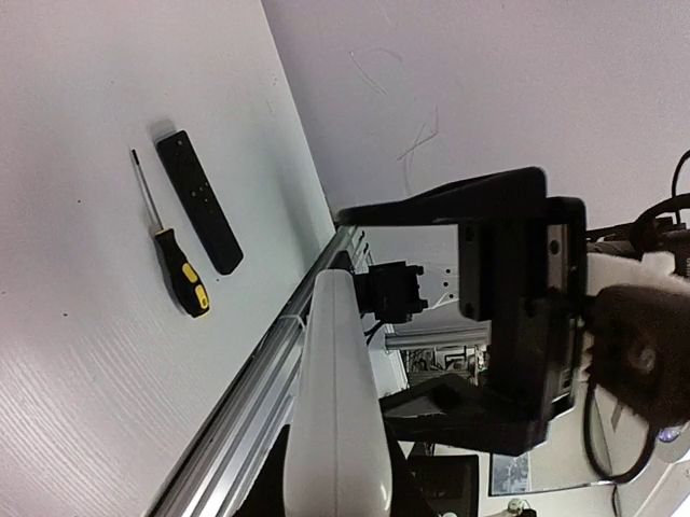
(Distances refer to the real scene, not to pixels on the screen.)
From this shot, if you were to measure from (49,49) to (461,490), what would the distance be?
6.127 ft

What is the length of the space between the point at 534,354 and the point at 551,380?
1.4cm

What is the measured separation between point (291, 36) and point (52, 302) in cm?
56.7

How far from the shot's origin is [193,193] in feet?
1.078

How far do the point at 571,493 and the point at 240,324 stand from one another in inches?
203.28

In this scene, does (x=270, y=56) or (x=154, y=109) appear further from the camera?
(x=270, y=56)

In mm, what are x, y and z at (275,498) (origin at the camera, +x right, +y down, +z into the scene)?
(-13, 54, 67)

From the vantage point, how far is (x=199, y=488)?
0.268 m

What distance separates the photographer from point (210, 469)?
0.286 metres

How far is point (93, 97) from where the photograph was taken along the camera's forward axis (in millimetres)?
237

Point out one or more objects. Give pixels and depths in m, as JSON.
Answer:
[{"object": "remote control", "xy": [199, 201], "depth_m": 0.338}]

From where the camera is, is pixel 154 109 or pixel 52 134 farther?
pixel 154 109

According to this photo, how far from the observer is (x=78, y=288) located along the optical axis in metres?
0.217

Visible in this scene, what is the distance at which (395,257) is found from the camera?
746 millimetres

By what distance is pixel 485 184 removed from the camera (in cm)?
13.4

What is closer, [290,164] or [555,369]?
[555,369]

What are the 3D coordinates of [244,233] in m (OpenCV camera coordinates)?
(-0.105, -0.022, 0.417)

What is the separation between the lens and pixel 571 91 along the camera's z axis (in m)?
0.485
